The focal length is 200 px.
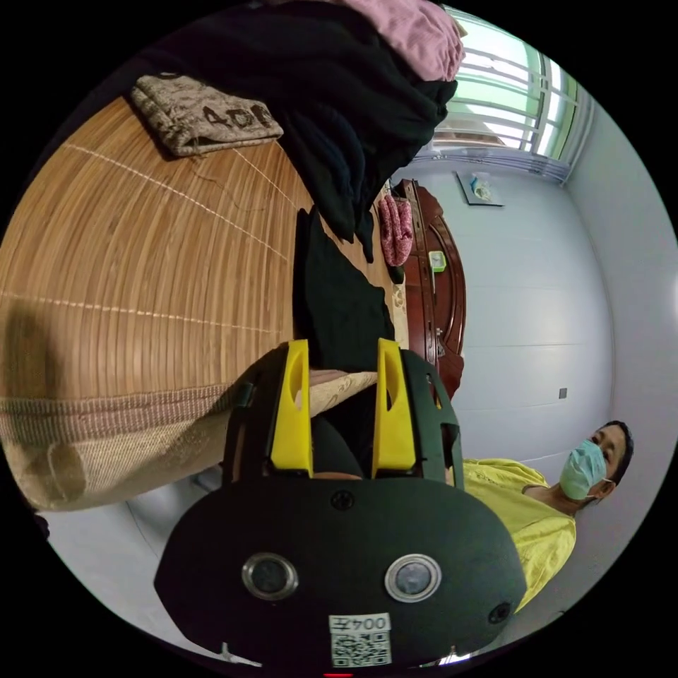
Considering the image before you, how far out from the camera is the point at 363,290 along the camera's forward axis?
0.455 m

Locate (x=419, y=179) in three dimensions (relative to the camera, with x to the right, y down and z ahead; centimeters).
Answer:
(101.3, -211.1, 190.9)

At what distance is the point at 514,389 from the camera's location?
153.7 cm

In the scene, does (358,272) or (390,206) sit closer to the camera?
(358,272)

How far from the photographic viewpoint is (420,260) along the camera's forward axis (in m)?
1.585

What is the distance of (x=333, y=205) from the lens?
0.262 metres

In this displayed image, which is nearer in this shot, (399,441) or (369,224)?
(399,441)

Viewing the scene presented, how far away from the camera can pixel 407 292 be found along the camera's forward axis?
5.070 feet

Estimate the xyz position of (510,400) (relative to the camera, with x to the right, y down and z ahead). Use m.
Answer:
(1.743, 0.571, 1.546)

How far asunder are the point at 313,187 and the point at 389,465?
310mm

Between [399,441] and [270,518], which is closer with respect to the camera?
[270,518]

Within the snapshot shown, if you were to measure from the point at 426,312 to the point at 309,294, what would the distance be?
1531 millimetres

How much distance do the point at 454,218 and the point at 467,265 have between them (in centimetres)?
61.9

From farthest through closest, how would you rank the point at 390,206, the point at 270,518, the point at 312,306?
1. the point at 390,206
2. the point at 312,306
3. the point at 270,518

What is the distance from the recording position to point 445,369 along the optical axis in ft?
5.528

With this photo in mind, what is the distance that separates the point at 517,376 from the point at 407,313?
138.6 cm

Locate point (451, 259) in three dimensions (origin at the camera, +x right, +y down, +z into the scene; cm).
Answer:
(108.9, -83.7, 167.9)

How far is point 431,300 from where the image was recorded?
1552 mm

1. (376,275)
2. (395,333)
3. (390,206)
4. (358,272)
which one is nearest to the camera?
(358,272)

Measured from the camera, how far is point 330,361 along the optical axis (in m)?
0.272

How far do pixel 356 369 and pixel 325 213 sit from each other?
29.1cm

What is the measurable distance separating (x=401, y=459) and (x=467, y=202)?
2835 millimetres

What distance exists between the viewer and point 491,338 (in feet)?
5.386
